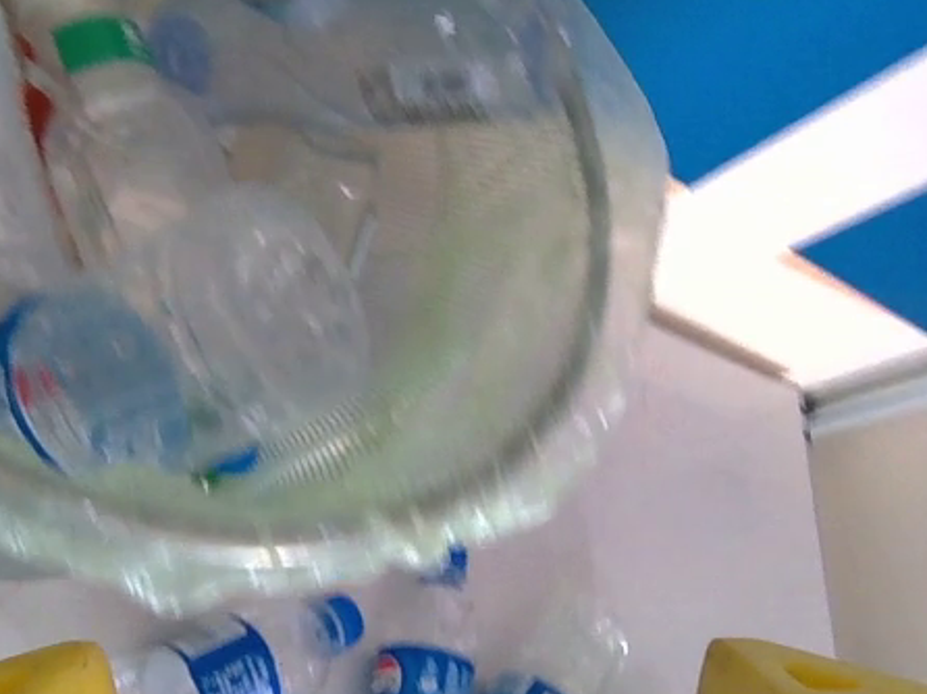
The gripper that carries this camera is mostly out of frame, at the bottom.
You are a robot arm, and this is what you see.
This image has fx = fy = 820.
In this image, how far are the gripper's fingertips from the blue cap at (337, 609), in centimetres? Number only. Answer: 37.0
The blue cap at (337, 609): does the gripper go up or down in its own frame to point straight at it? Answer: down
